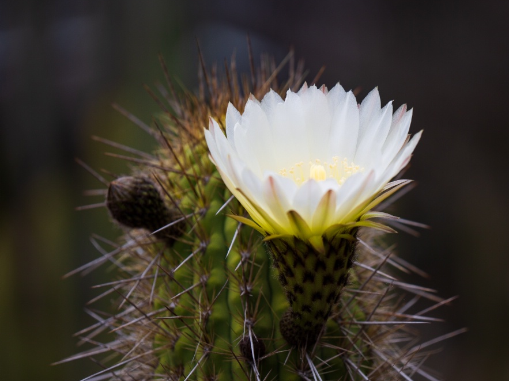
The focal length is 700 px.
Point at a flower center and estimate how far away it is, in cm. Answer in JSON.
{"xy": [321, 171], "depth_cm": 36.3}
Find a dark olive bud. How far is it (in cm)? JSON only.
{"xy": [140, 205], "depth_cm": 41.3}
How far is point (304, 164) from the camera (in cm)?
37.3
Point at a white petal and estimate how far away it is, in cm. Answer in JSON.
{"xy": [344, 126], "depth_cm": 36.3}
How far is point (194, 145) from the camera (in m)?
0.460
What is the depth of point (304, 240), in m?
0.338
